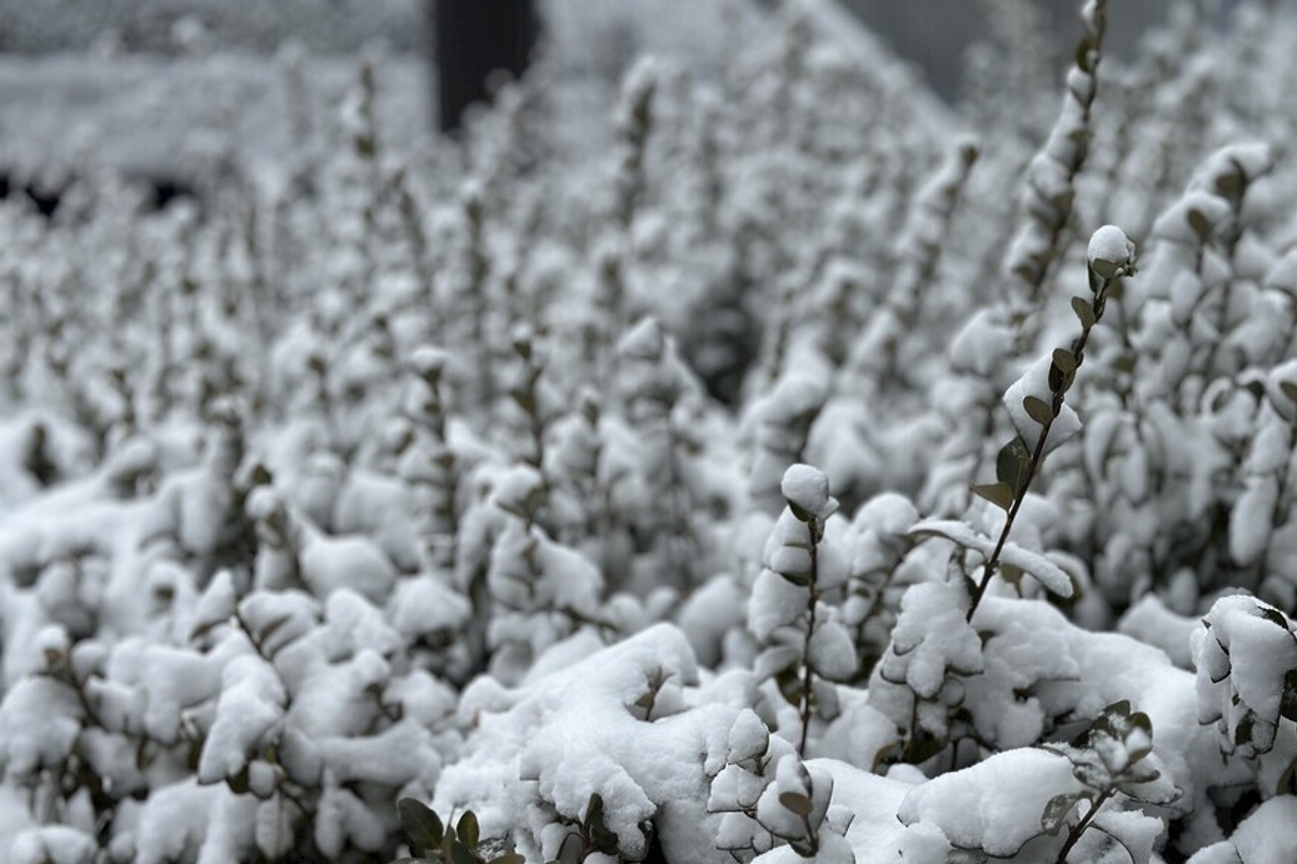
Input: Check whether the distance from the camera to the upright sprig located at (1048,397) is below 90 cm. Write 1 for yes and 0 for no.
Output: 1
Input: The surface at (357,752): more than 110 cm from the lens or not? Write 1 for yes and 0 for no.
Output: 0
Input: Quick one: depth of the surface at (679,761)?
Output: About 65 cm.
Input: Could you estimate how far the surface at (337,686) is from the camera?
Output: About 79 cm.
Input: Say the depth of the surface at (652,795).
Output: About 65 cm.
Input: distance from the surface at (337,686) to the surface at (652,795)?
Output: About 21 cm.
